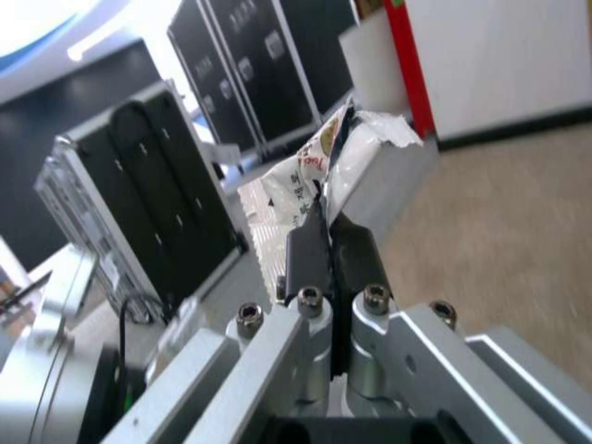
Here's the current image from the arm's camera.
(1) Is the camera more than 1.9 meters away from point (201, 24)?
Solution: yep
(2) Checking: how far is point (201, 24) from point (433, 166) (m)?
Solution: Approximately 2.026 meters.
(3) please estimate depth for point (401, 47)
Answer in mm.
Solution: Its depth is about 1277 millimeters.
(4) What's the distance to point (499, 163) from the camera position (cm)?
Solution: Close to 102.0 centimeters.
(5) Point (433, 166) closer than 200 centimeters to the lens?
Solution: yep
